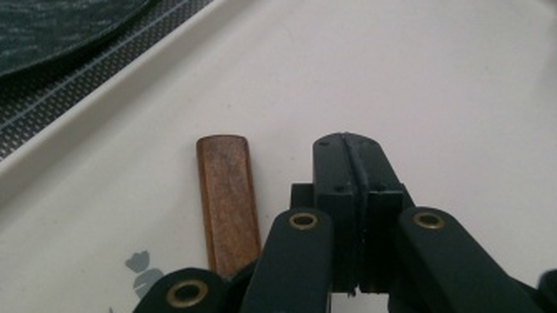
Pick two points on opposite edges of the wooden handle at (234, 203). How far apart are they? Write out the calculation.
True size: about 1.5 cm
Edges: (203, 207), (255, 202)
Size in pixels = sqrt((255 - 203)^2 + (207 - 202)^2) = 52 px
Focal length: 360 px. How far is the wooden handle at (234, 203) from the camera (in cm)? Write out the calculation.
Distance from the camera = focal length * true size / size in pixels = 360 * 1.5 / 52 = 10.4 cm
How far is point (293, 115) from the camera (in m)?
0.138
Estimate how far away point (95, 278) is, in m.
0.099
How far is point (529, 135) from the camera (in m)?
0.167
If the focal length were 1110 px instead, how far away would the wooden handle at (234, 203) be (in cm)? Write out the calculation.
Distance from the camera = focal length * true size / size in pixels = 1110 * 1.5 / 52 = 32.0 cm
